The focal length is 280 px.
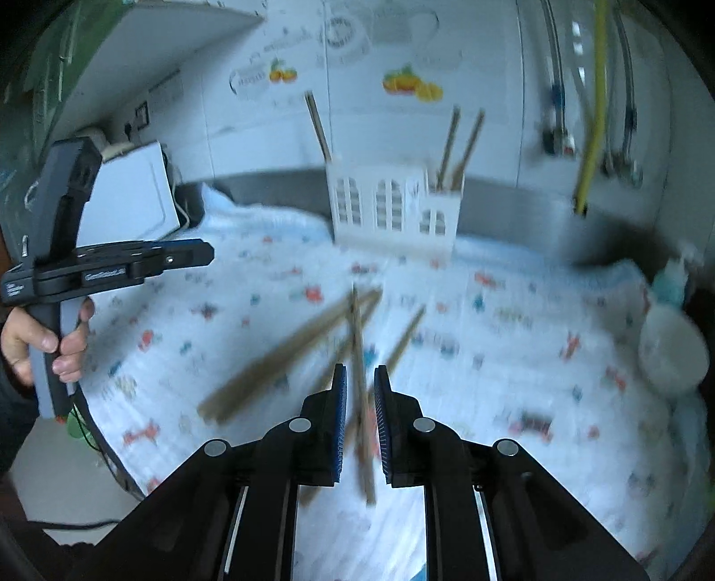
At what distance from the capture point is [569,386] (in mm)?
202

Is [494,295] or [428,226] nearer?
[494,295]

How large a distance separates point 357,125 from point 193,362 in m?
0.439

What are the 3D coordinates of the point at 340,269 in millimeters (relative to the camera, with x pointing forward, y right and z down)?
(382, -22, -48)

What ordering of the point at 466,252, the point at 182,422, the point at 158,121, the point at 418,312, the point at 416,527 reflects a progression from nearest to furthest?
1. the point at 416,527
2. the point at 182,422
3. the point at 418,312
4. the point at 466,252
5. the point at 158,121

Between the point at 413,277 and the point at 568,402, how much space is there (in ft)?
0.809

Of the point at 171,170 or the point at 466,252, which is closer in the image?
the point at 466,252

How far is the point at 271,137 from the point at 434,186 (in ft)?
1.174

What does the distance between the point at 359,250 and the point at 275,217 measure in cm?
20.8

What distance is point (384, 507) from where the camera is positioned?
14.8 cm

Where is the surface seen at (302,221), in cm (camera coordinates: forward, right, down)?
(49.5, -10.1, -15.6)

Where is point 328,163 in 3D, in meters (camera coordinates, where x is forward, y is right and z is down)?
(0.346, -0.039, -0.195)

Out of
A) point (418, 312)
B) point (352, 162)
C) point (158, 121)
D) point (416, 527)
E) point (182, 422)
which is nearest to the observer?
point (416, 527)

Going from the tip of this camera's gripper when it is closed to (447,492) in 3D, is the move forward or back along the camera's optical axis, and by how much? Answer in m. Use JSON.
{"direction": "back", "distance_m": 0.079}

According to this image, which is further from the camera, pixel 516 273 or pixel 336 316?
pixel 516 273

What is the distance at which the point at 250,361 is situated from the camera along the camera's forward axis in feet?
0.843

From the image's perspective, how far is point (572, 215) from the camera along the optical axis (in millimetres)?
334

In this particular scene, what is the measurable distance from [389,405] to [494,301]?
27.4 cm

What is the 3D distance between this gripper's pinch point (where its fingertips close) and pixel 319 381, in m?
0.118

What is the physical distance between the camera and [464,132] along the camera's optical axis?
0.352 meters

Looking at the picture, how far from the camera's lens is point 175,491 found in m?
0.046

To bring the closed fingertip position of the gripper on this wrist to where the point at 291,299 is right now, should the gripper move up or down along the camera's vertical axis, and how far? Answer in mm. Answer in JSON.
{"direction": "up", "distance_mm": 42}

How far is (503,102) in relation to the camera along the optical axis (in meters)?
0.296

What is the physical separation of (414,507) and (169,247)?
0.254m

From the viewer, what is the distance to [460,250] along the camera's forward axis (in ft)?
1.354

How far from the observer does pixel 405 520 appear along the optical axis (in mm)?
138

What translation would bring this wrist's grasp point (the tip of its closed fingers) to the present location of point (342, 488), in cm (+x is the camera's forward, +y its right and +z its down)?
(3.2, -1.1, 9.2)
